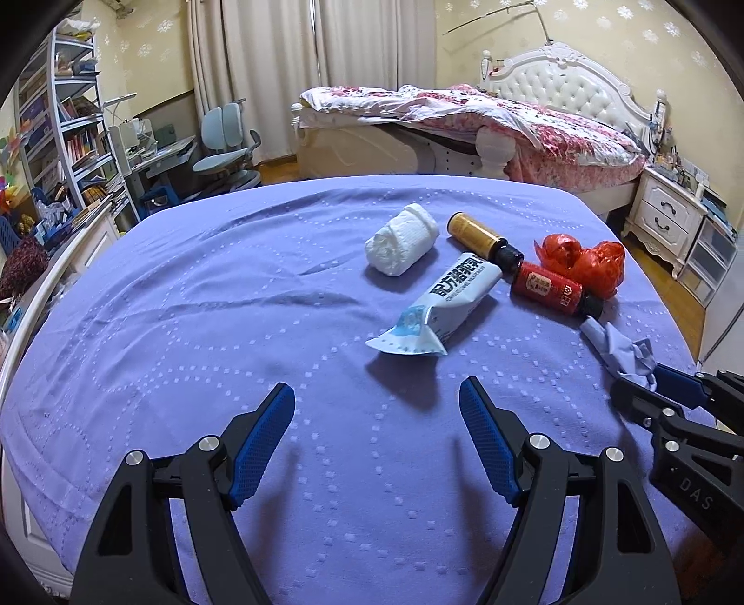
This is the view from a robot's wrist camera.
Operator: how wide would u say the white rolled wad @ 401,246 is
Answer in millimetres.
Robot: 35 mm
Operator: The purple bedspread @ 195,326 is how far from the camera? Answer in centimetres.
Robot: 18.4 cm
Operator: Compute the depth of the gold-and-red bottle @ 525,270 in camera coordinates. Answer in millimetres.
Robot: 177 mm
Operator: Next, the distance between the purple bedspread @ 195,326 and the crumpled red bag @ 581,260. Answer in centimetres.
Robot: 28.6 cm
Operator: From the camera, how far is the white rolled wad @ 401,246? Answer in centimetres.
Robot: 18.8 cm
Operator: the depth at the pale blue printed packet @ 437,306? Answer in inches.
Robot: 5.8 in
